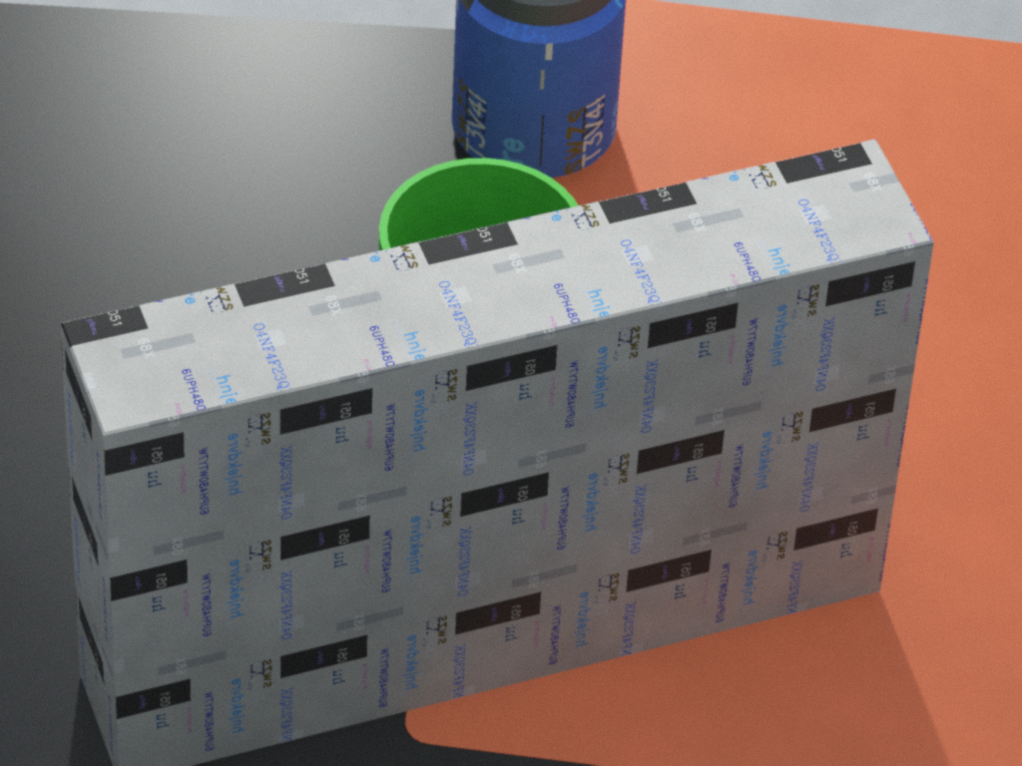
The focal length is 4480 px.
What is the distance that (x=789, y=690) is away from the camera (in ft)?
5.522

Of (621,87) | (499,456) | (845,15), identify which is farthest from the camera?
(845,15)

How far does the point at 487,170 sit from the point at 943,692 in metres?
0.264

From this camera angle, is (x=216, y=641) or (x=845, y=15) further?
(x=845, y=15)

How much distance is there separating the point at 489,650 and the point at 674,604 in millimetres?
73

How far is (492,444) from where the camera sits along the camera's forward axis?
1572mm

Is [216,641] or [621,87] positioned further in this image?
[621,87]

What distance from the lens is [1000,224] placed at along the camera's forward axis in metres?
1.852

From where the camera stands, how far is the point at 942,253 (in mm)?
1839

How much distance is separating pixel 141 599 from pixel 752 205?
0.256 metres

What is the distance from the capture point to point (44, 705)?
166.6 centimetres

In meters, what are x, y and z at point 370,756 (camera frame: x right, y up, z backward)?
(-0.052, -0.138, -1.656)

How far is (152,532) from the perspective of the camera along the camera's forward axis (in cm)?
154.4

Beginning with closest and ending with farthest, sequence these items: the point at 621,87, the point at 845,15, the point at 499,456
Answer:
the point at 499,456, the point at 621,87, the point at 845,15

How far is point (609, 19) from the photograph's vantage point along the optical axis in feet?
5.918

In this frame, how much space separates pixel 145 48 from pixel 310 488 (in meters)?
0.401

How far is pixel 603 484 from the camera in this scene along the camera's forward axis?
5.280ft

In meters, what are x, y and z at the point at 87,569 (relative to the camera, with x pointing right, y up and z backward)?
(-0.151, -0.066, -1.599)

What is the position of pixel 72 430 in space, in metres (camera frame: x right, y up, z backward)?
(-0.153, -0.017, -1.560)

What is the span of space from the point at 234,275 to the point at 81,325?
0.948ft

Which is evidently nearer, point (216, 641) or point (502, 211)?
point (216, 641)

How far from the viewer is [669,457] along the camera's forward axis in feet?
5.286

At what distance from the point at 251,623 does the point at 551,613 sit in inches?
4.79
